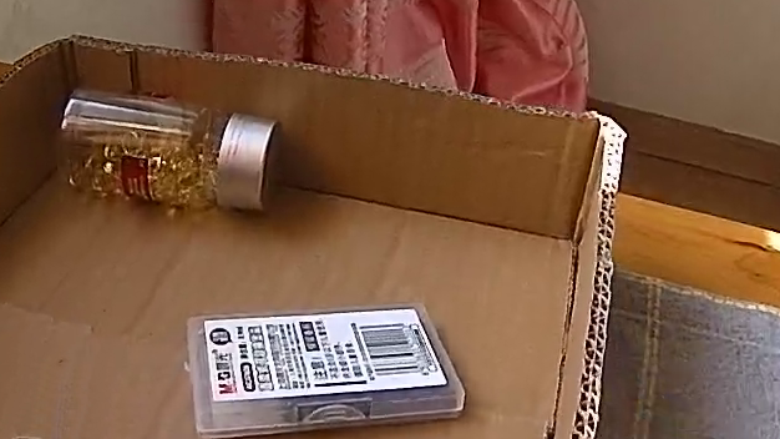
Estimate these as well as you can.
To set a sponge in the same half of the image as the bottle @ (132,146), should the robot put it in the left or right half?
left
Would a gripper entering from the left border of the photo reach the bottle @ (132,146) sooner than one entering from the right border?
yes
